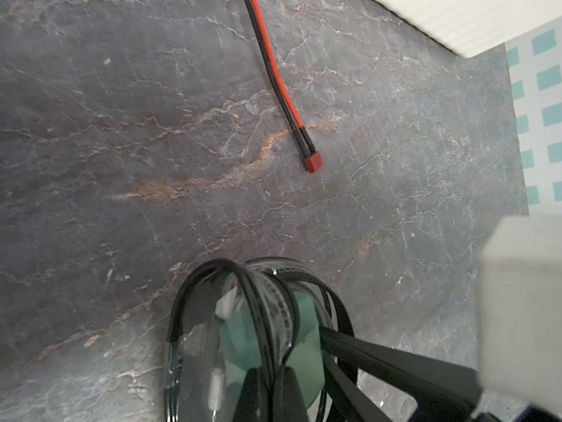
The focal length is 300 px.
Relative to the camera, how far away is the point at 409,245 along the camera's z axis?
0.292 m

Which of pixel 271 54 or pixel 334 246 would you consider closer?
pixel 271 54

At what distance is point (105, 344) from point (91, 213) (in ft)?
0.188

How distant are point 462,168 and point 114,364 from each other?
40.8 centimetres

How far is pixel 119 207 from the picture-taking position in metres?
0.144

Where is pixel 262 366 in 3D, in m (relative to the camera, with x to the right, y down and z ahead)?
(-0.006, 0.043, 0.086)

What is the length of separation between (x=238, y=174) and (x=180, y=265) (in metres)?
0.064

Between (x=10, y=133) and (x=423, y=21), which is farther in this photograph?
(x=423, y=21)

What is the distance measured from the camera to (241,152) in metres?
0.191

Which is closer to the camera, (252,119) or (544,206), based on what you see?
(252,119)

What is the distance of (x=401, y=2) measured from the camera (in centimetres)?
29.9

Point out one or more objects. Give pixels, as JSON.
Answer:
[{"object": "loose red-and-black wire", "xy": [275, 73]}]

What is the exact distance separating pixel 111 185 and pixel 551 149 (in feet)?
2.183

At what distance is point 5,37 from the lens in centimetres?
12.5

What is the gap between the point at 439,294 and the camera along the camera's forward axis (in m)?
0.312

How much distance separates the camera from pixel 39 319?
120 mm

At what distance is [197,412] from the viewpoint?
0.143 meters

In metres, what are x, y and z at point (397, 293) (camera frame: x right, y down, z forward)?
(0.103, 0.069, 0.270)
